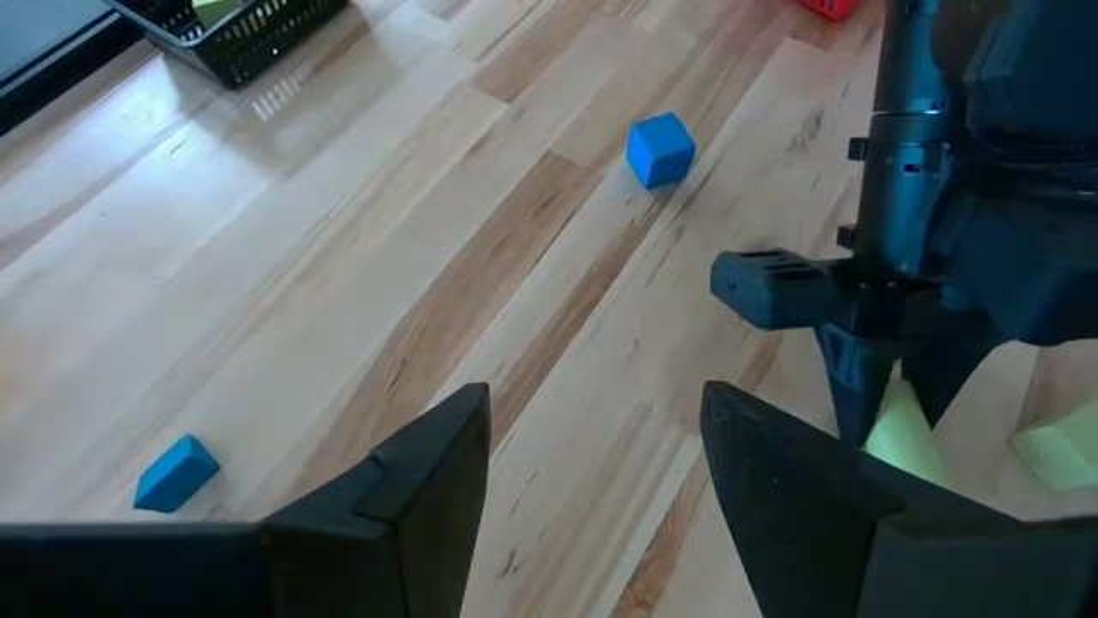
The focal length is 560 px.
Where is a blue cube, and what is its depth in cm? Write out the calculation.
Location: (661, 151)
Endpoints: (650, 118), (671, 182)
Apparent size = sqrt((671 - 650)^2 + (182 - 118)^2) = 67 px
Physical size: about 4.1 cm
Depth = focal length * physical size / apparent size = 560 * 4.1 / 67 = 34.3 cm
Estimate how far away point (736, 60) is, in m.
0.410
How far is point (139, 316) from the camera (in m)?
0.320
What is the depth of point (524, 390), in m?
0.301
